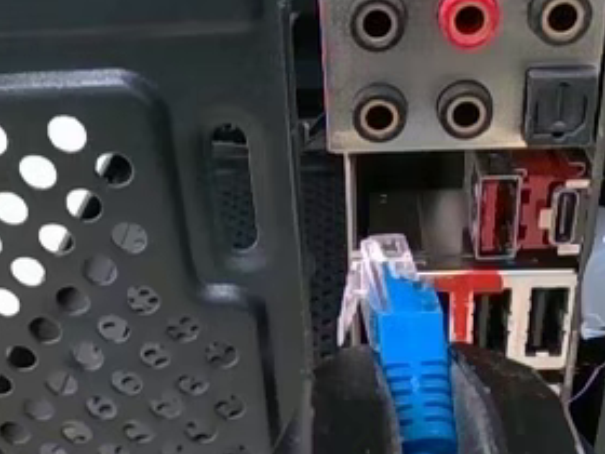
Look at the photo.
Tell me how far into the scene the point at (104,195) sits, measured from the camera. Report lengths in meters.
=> about 0.118 m
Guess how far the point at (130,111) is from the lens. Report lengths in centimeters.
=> about 11.2 cm
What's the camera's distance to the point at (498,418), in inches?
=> about 2.9 in
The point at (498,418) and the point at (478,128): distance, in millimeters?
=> about 50 mm
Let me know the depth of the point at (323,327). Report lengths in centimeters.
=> about 13.7 cm
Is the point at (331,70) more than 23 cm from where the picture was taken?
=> nope
